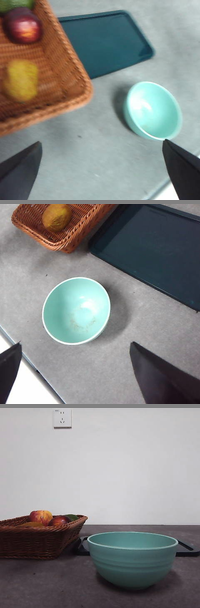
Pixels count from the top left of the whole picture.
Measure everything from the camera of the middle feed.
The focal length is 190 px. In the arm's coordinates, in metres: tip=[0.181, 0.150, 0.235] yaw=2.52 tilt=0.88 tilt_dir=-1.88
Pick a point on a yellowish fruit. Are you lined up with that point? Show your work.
Yellowish fruit: pixel (57, 216)
Spot straight below the gripper: (121, 376)
Gap right in the picture ≈ -0.092 m
Gap up in the picture ≈ 0.313 m
Picture right, in the arm's axes = (cos(yaw), sin(yaw)) = (cos(2.52), sin(2.52)) = (-0.813, 0.582)
Picture up, in the arm's axes = (-sin(yaw), cos(yaw)) = (-0.582, -0.813)
Move = gap right · picture right + gap up · picture up = -0.092 · (-0.813, 0.582) + 0.313 · (-0.582, -0.813) = (-0.107, -0.308) m
Goal = tip + move = (0.181, 0.150) + (-0.107, -0.308) = (0.074, -0.158) m
Length of the move = √((-0.107)² + (-0.308)²) = 0.326 m
Lined up (within 0.02 m)? 0.326 ≥ 0.02, so no
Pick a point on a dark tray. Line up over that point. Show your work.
Dark tray: pixel (155, 253)
Spot straight below the gripper: (121, 376)
Gap right in the picture ≈ 0.086 m
Gap up in the picture ≈ 0.214 m
Picture right, in the arm's axes = (cos(yaw), sin(yaw)) = (cos(2.52), sin(2.52)) = (-0.813, 0.582)
Picture up, in the arm's axes = (-sin(yaw), cos(yaw)) = (-0.582, -0.813)
Move = gap right · picture right + gap up · picture up = 0.086 · (-0.813, 0.582) + 0.214 · (-0.582, -0.813) = (-0.194, -0.124) m
Goal = tip + move = (0.181, 0.150) + (-0.194, -0.124) = (-0.013, 0.026) m
Length of the move = √((-0.194)² + (-0.124)²) = 0.230 m
Lined up before moving (within 0.02 m)? 0.230 ≥ 0.02, so no
